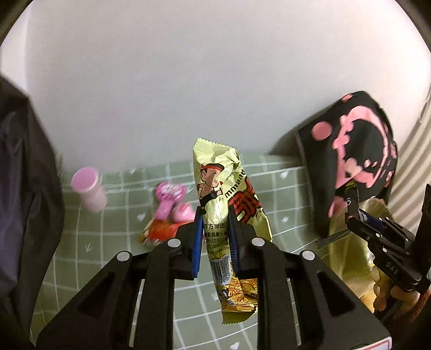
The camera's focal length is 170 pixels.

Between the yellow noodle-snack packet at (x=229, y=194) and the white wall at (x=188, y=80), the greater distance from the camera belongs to the white wall.
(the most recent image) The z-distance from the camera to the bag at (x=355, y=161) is 28.8 cm.
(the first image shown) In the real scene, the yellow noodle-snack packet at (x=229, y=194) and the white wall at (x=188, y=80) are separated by 16.7 cm, point to point.
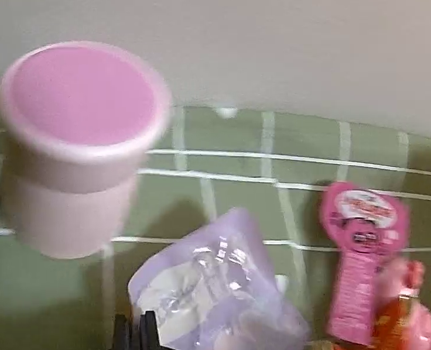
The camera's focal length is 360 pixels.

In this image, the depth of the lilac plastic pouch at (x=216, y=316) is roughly 13.4 cm.
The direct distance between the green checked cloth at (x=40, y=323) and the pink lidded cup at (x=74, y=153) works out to 7.4 cm.
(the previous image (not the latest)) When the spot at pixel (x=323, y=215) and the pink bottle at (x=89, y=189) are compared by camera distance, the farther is the spot at pixel (x=323, y=215).
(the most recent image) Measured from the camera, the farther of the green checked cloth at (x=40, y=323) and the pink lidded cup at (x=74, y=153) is the green checked cloth.
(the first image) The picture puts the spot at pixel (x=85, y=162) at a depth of 24.8 cm.
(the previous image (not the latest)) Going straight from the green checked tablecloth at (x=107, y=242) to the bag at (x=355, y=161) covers 54.2 cm.
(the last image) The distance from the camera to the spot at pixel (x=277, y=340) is 13.8 cm.
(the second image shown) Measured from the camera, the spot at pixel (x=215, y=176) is 18.8 cm away.
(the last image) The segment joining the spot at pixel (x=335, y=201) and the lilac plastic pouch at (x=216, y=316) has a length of 9.7 cm.
